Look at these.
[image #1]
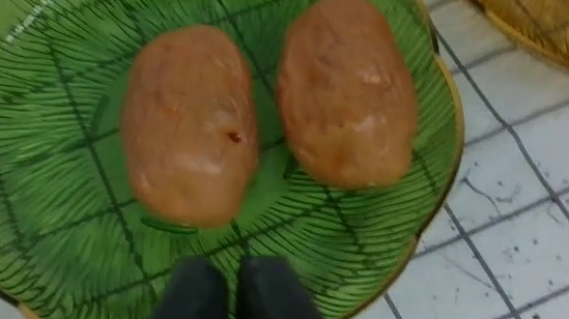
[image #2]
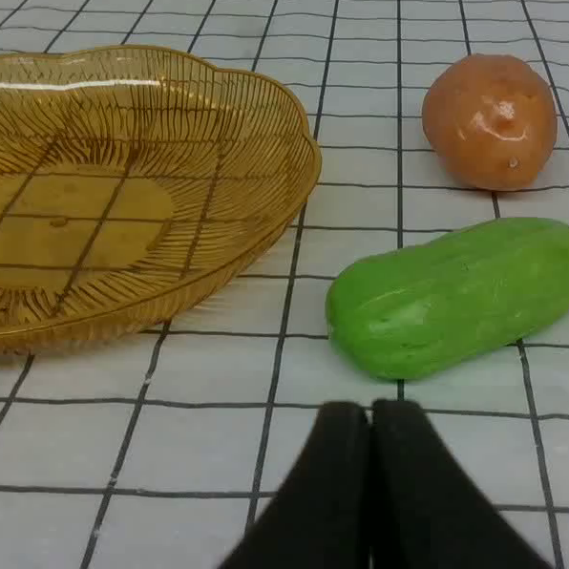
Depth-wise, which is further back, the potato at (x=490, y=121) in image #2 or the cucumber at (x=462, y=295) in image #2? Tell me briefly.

the potato

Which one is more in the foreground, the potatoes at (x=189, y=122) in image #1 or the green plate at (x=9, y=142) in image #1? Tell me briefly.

The potatoes is in front.

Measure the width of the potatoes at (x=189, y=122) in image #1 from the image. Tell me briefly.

About 61 mm, judging by the image.

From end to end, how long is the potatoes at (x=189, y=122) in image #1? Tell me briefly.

That's around 90 mm.

